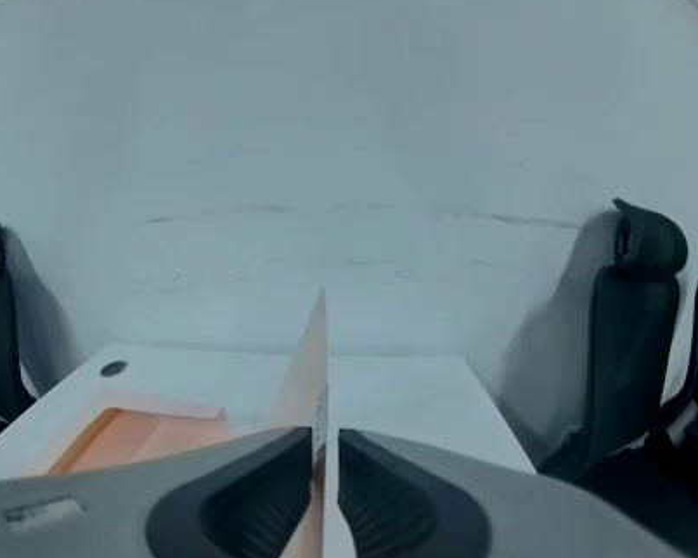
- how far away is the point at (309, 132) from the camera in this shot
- 45.8 centimetres
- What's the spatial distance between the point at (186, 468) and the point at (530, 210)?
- 66.8 centimetres
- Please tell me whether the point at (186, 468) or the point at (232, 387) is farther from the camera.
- the point at (232, 387)
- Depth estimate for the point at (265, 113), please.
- 44.3 centimetres
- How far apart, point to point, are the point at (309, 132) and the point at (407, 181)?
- 20.9 centimetres
